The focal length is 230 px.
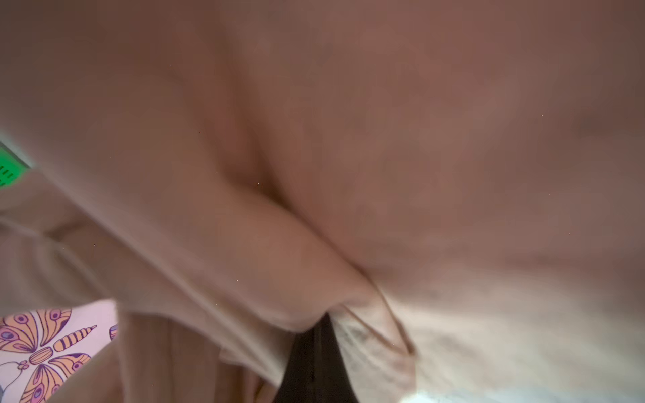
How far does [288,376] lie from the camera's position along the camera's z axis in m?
0.06

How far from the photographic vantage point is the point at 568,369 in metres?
0.08

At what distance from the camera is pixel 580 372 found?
7.5 centimetres

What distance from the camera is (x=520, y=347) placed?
83mm

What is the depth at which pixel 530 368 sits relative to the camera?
8.5 centimetres

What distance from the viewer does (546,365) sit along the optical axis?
3.17 inches

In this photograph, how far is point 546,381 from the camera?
0.08 meters

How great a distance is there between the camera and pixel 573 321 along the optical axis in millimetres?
70

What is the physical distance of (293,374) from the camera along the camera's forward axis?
6.4cm
